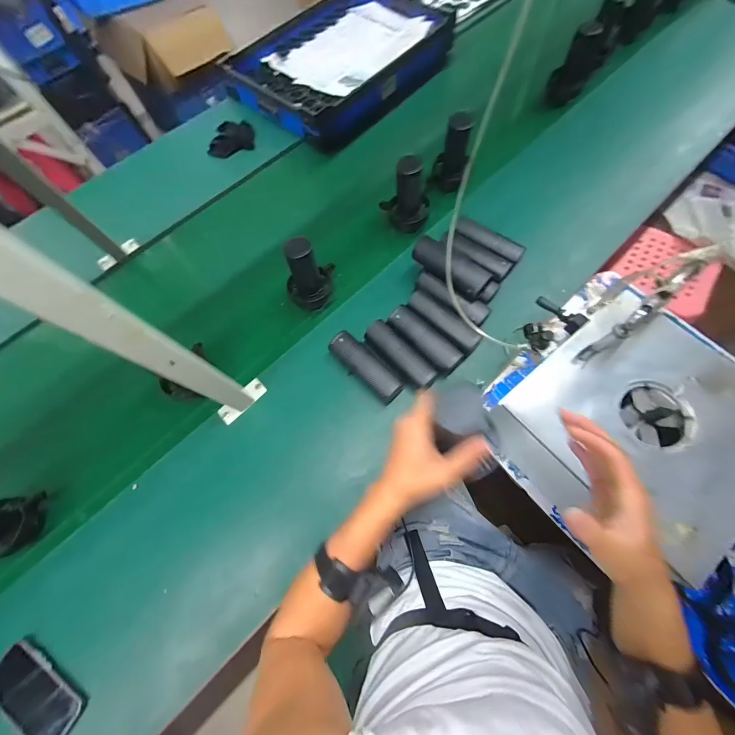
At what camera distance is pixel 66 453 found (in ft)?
2.180

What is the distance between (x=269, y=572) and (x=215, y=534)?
0.421 feet

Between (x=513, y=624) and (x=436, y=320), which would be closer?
(x=513, y=624)

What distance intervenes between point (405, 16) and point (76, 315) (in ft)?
4.694

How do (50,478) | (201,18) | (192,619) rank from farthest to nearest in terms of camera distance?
(201,18) > (50,478) > (192,619)

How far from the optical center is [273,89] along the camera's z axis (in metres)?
1.002

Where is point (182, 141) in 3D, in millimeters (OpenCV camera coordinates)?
(-536, -655, 913)

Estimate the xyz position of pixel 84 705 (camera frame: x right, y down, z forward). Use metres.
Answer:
(-0.440, 0.526, 0.489)

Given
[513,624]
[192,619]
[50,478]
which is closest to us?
[513,624]

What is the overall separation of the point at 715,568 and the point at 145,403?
46.42 inches

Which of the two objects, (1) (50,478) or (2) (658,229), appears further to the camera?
(2) (658,229)

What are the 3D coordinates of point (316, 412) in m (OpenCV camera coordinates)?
(-0.116, 0.102, 0.723)

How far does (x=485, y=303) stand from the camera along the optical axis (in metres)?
0.638

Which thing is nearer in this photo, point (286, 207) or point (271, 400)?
point (271, 400)

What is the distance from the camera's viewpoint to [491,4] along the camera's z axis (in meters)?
1.099

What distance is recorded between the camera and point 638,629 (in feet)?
0.954

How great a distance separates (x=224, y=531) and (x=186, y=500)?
0.092 metres

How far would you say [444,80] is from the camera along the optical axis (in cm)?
107.6

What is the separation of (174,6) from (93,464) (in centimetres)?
225.8

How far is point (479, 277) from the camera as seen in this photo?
0.603 meters

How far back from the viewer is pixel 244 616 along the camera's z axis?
21.74 inches

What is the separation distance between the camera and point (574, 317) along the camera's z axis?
1.793 ft

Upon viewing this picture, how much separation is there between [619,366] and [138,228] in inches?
43.65
